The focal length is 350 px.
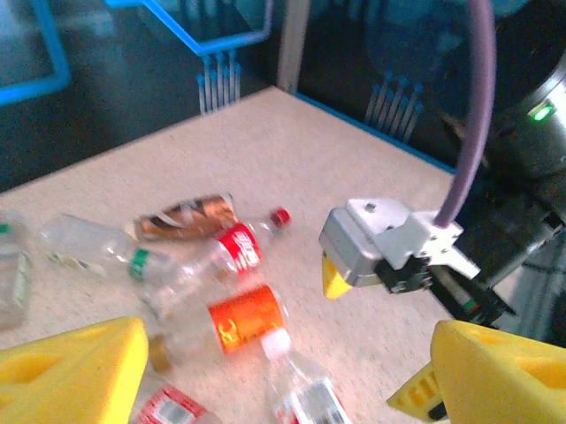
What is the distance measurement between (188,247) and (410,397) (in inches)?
15.15

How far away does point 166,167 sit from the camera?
0.650m

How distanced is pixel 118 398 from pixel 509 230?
210mm

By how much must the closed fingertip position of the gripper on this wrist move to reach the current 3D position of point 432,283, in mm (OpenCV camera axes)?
(79, 5, 92)

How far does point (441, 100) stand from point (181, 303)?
390mm

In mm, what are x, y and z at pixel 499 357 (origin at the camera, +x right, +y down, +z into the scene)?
(43, 29, 68)

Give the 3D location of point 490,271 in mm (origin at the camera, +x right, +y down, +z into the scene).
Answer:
(124, 36, 204)

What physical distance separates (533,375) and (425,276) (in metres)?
0.109

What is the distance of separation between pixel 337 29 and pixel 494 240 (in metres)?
0.746

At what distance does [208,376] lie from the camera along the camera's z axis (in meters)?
0.388

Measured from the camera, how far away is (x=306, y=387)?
1.101 feet

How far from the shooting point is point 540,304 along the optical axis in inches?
20.29

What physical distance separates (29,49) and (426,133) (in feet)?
2.463

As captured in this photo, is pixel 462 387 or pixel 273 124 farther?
pixel 273 124

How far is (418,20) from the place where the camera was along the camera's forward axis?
0.680 m

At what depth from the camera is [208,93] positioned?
0.779 m

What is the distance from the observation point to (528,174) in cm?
18.1

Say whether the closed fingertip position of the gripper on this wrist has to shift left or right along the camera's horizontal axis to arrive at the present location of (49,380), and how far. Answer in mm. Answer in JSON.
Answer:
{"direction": "left", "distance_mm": 43}

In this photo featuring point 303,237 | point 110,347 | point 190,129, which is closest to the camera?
point 110,347

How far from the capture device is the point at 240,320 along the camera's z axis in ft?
1.255

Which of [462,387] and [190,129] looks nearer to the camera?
[462,387]

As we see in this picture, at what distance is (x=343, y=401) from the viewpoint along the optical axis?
15.17 inches

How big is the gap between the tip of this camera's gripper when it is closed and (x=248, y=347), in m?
0.354

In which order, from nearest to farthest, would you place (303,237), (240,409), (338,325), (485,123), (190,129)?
1. (485,123)
2. (240,409)
3. (338,325)
4. (303,237)
5. (190,129)

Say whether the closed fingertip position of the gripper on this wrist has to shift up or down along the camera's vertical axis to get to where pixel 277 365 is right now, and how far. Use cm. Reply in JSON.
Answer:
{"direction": "down", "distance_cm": 14.3}

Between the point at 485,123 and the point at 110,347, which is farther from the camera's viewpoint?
the point at 485,123

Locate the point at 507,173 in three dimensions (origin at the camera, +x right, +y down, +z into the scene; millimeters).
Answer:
(123, -21, 187)
